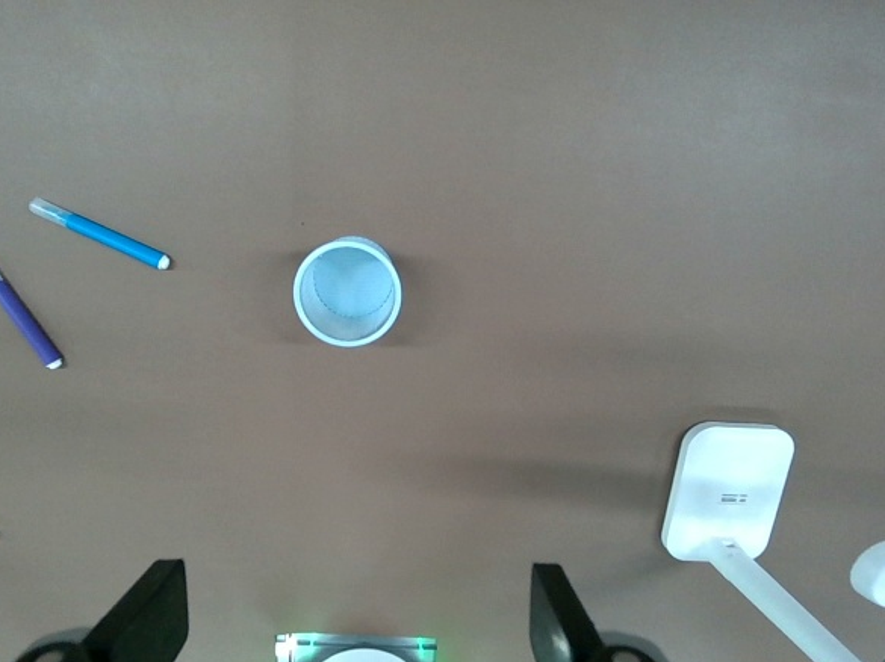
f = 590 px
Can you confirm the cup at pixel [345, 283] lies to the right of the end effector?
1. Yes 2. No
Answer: 2
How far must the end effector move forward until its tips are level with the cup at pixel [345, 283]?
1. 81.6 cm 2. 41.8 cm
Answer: 2
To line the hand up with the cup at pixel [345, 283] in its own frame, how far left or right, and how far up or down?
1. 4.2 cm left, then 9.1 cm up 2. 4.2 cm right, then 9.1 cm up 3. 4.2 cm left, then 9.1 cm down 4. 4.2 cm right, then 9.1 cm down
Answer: 1
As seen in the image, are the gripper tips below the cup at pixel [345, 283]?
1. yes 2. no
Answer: 1
